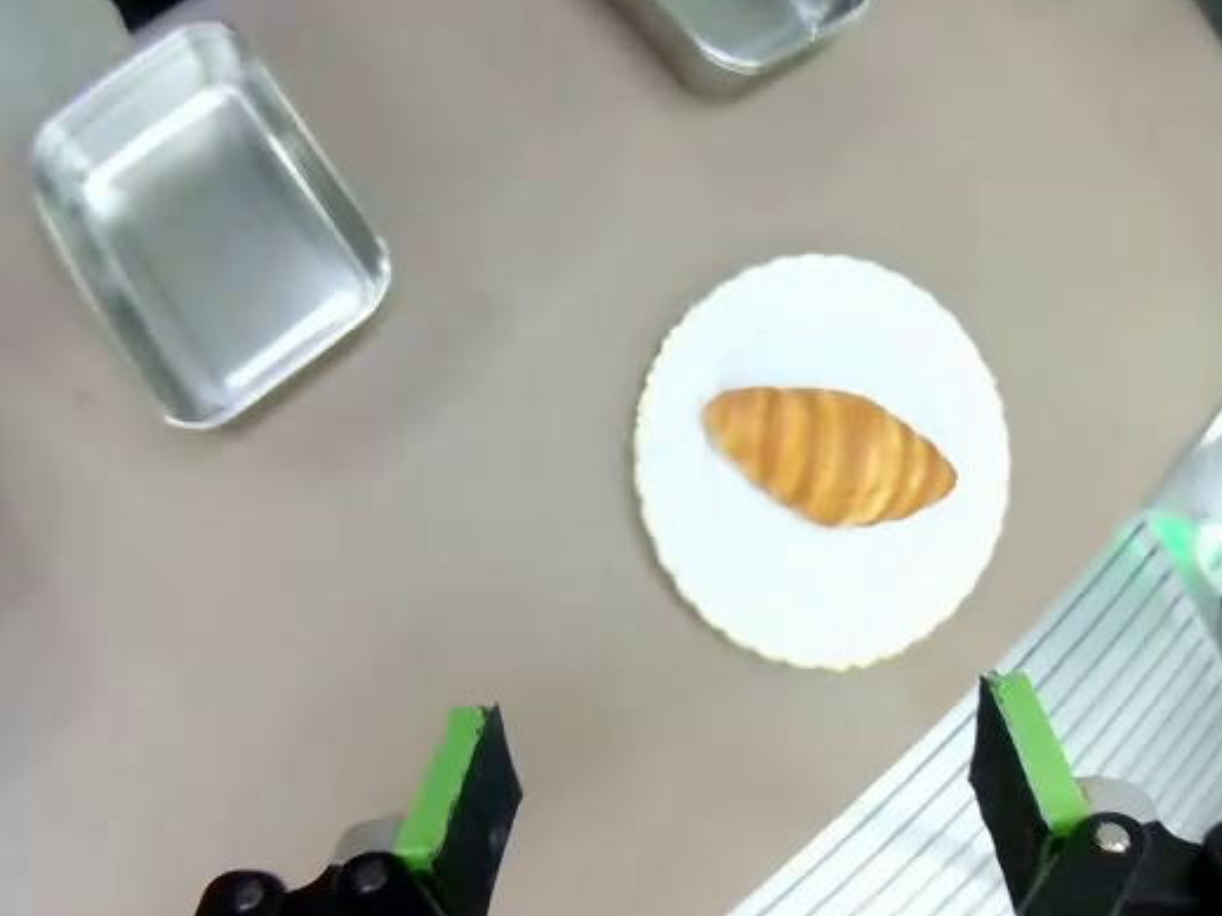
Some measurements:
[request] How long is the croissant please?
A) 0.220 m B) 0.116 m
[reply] B
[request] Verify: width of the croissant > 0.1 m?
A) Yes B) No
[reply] B
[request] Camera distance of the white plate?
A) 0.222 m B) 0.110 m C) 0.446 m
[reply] C
